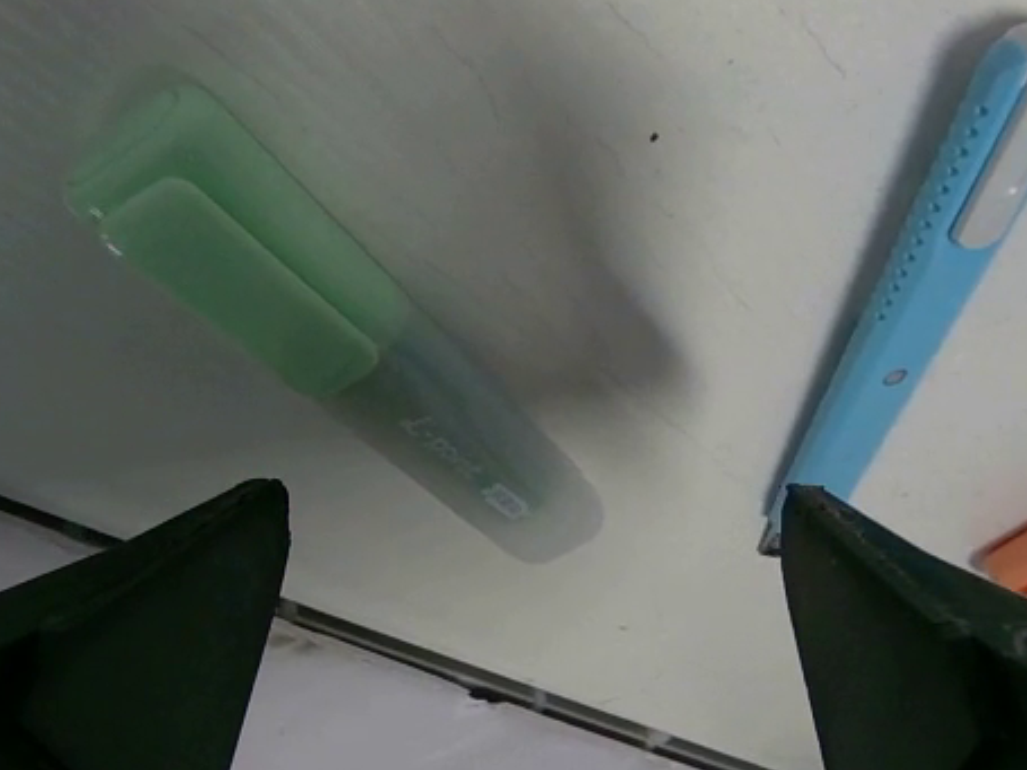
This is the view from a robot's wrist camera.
Operator: In this image, is the mint green pen narrower than 5 cm?
Robot: Yes.
Operator: Please report the distance between the lens and the mint green pen. Give it in cm.
Robot: 10.6 cm.
